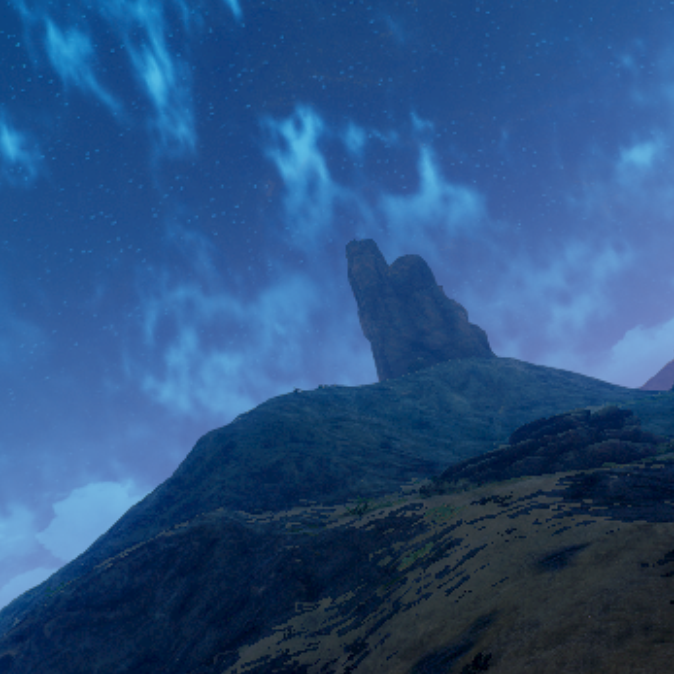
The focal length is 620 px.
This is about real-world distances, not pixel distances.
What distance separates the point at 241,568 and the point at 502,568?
14976mm

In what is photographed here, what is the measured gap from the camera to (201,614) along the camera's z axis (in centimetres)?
2554

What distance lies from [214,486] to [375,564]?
74.9 ft

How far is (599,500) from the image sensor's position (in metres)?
18.6

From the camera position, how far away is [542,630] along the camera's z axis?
9803 mm

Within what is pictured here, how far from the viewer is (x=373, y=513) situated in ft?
86.0

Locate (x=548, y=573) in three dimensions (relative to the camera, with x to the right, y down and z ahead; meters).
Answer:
(4.65, 5.20, 12.71)

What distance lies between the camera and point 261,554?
26.7 metres

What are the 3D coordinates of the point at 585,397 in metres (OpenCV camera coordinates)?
(30.87, 7.55, 72.59)

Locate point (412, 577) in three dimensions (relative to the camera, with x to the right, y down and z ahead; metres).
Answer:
(2.33, 7.26, 18.03)

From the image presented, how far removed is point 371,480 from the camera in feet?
123

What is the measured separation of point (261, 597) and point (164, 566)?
7315mm

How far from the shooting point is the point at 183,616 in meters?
26.2

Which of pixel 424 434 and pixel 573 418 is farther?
pixel 424 434

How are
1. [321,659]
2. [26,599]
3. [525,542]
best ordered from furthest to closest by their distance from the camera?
[26,599] > [321,659] > [525,542]

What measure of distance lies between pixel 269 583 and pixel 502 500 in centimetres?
961

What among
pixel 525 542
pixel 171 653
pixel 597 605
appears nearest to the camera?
pixel 597 605

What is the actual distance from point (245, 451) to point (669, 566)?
37.4 metres

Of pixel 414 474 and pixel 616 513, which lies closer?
pixel 616 513

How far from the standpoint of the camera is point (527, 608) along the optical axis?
1134 centimetres

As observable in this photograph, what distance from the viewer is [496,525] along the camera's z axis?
60.1ft

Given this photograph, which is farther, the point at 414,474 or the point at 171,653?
the point at 414,474

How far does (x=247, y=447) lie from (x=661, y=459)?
28530 millimetres
